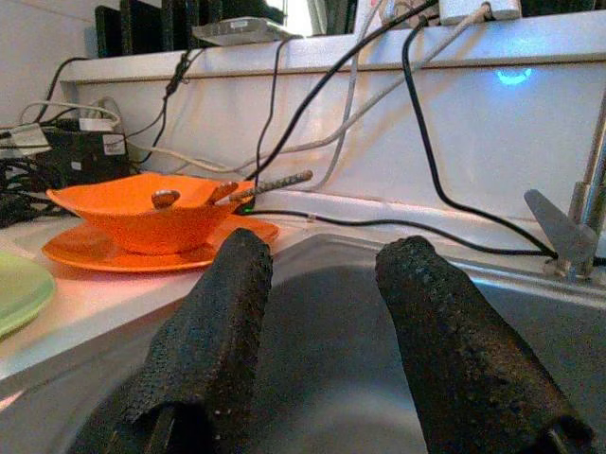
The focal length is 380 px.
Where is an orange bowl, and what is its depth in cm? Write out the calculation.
Position in the image: (146, 236)
Endpoints: (76, 213), (228, 213)
Size in the image = 228 - 76 = 152 px
Actual size ≈ 13.1 cm
Distance = focal length × actual size / size in the image = 380 × 13.1 / 152 = 32.8 cm
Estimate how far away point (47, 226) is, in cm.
48.0
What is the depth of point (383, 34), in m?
0.429
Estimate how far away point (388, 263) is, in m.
0.098
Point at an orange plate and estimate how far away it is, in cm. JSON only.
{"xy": [82, 246], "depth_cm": 37.9}
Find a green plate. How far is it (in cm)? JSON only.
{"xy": [28, 286], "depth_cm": 28.8}
